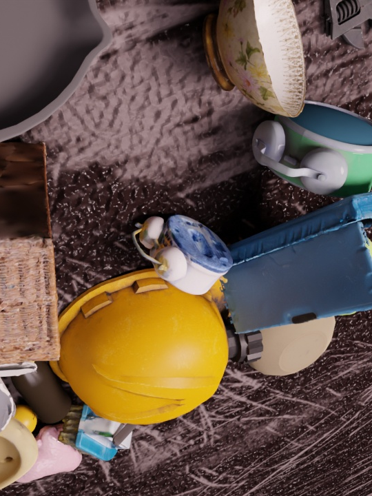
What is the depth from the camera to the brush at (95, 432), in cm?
84.2
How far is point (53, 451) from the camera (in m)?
0.821
